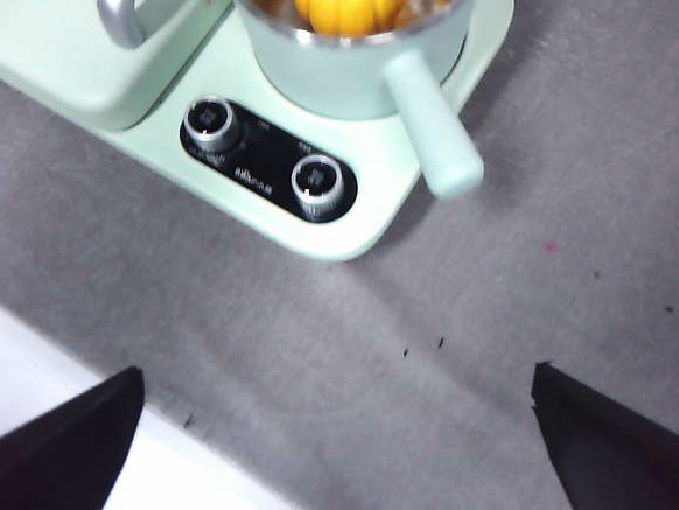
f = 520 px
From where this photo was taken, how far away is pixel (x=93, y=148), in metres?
about 0.430 m
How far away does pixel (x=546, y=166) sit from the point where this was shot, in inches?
about 16.0 in
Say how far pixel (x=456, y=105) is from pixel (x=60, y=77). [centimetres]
about 26.5 cm
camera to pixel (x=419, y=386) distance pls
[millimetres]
about 369 mm
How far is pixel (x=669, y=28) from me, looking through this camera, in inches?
about 17.0 in
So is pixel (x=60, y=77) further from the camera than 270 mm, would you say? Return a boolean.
true
